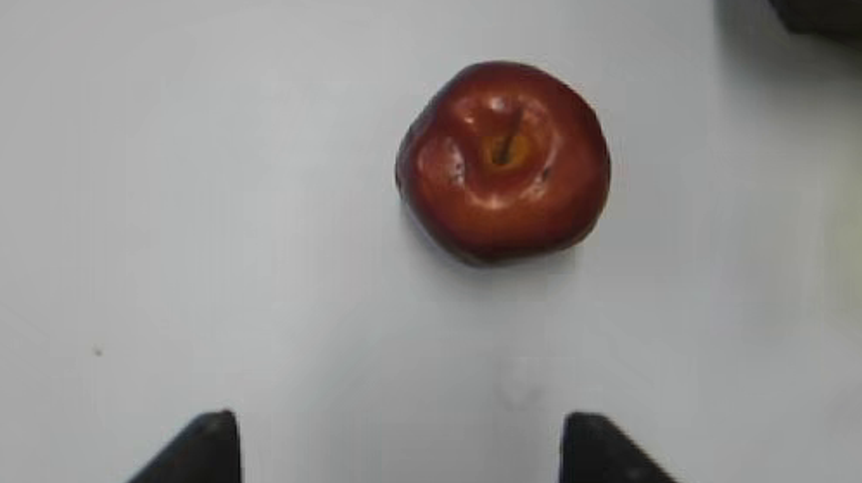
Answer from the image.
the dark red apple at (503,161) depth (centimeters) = 29.8
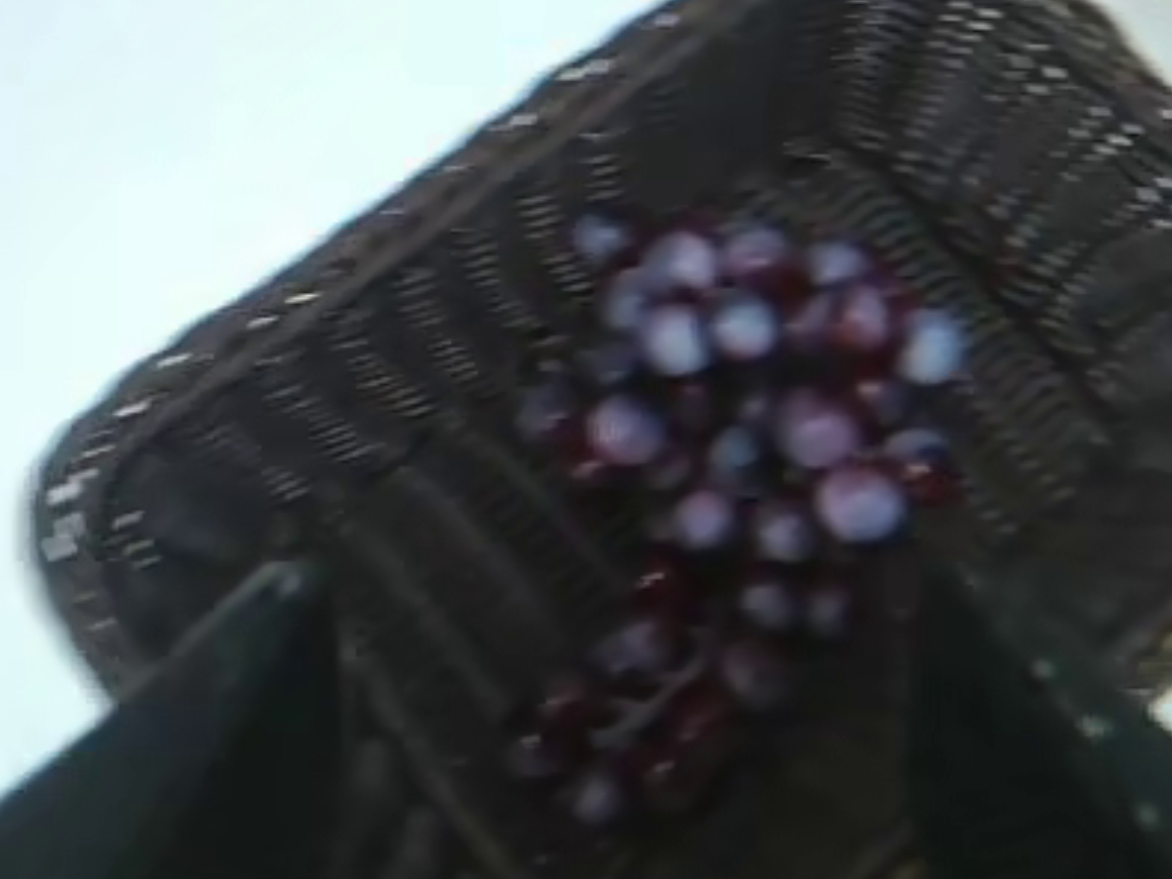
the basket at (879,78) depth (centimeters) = 43.4
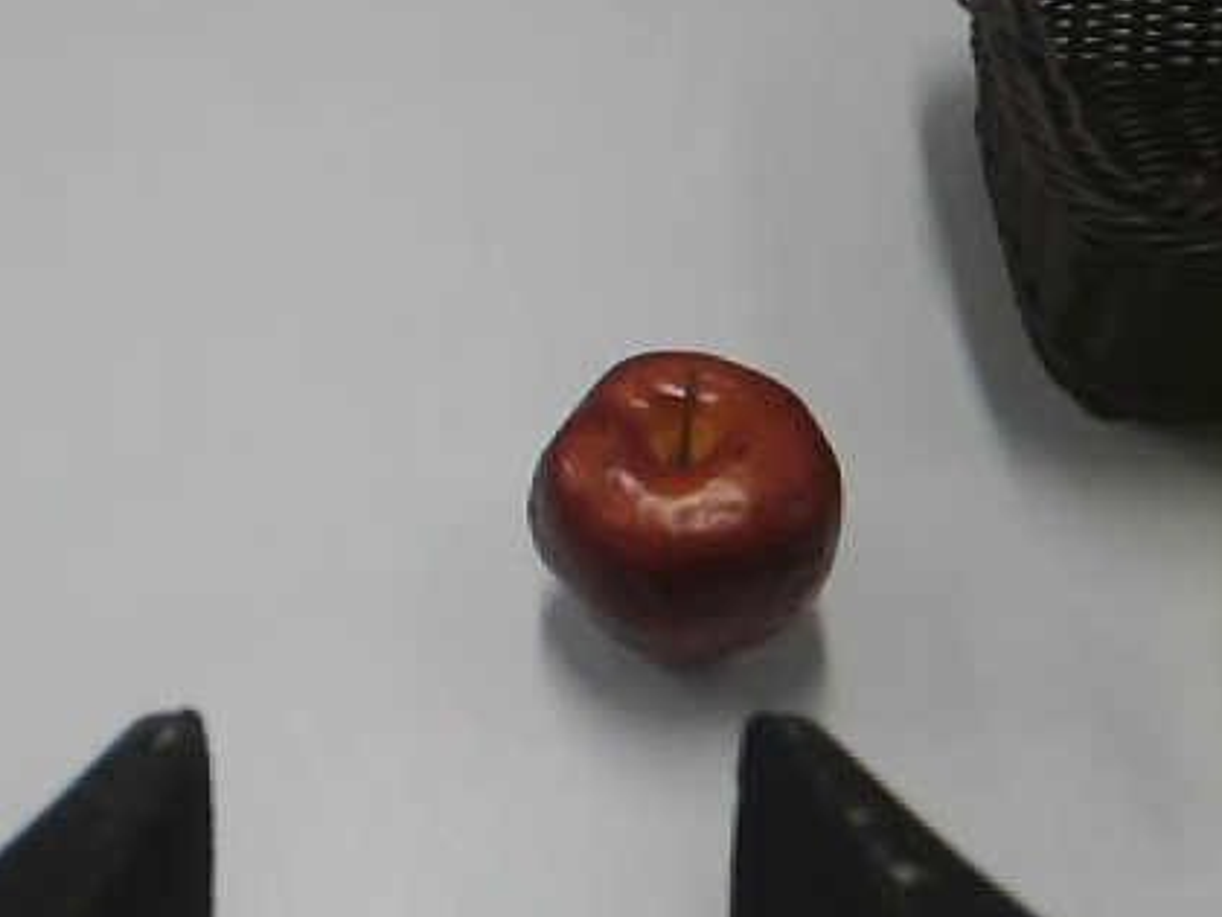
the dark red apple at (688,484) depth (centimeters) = 33.5
